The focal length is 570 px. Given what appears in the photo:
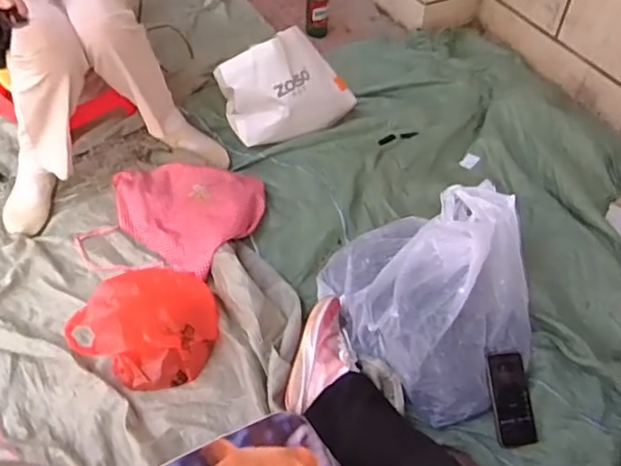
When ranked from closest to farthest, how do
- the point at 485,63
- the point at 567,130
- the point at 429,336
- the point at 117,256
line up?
the point at 429,336, the point at 117,256, the point at 567,130, the point at 485,63

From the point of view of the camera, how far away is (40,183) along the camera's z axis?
4.428 ft

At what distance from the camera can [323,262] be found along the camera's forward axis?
4.107 ft

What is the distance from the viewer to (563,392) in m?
1.06

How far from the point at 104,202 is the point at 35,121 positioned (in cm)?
23.2

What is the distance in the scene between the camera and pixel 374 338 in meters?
1.07

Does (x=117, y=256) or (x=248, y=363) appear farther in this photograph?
(x=117, y=256)

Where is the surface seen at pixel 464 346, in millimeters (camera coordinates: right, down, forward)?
(278, 206, 1007)

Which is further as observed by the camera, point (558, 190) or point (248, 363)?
point (558, 190)

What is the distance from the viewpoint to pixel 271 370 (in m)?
1.04

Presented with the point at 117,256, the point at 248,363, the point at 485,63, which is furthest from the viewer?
the point at 485,63

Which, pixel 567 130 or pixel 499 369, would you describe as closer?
pixel 499 369

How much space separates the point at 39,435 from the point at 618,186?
4.554 ft

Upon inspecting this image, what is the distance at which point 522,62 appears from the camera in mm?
1879

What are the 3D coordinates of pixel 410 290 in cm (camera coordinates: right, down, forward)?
(18.3, 10.6, 102.4)

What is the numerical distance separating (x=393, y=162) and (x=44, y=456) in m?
1.00

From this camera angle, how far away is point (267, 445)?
738mm

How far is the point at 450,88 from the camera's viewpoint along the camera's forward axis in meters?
1.68

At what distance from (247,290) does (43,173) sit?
0.59 m

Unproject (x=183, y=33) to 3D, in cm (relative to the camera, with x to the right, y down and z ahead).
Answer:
(-39.8, -62.8, 188.1)

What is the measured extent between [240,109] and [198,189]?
0.804 ft

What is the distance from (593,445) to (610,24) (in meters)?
1.17

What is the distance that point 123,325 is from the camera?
1.02 m
